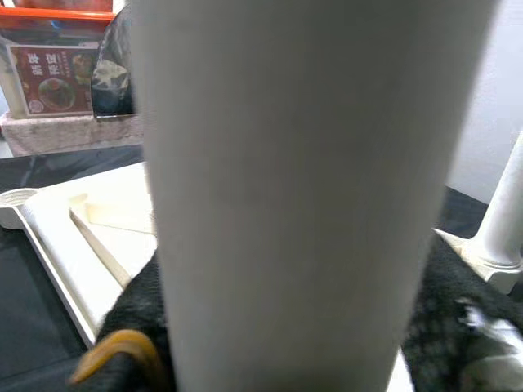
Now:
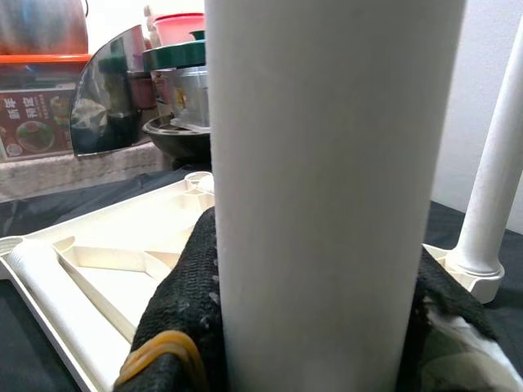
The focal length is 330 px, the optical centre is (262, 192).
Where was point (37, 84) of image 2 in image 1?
[60, 41]
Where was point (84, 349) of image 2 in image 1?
[87, 301]
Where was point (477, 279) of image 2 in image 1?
[495, 271]
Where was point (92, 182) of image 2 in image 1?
[110, 144]
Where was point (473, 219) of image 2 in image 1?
[498, 208]
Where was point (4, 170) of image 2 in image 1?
[26, 126]
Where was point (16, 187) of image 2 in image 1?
[37, 143]
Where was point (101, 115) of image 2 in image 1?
[123, 77]
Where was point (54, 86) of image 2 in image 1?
[77, 44]
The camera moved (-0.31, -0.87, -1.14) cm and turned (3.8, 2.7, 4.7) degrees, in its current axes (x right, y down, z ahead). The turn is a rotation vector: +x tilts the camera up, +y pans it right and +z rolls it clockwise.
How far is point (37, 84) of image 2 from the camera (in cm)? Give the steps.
Same point in image 1: (60, 41)
Lens distortion: small
Corrected for the turn = (60, 41) rotated by (-3.8, -2.7, -4.7) degrees = (33, 80)
Shift in x = 33 - 37 = -4 px, too small to triangulate
Estimated depth ≈ 91.6 cm
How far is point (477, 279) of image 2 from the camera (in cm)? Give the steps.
Same point in image 1: (495, 271)
Lens distortion: small
Corrected for the turn = (495, 271) rotated by (-3.8, -2.7, -4.7) degrees = (482, 273)
Shift in y = 273 - 279 = -6 px, too small to triangulate
Estimated depth ≈ 34.0 cm
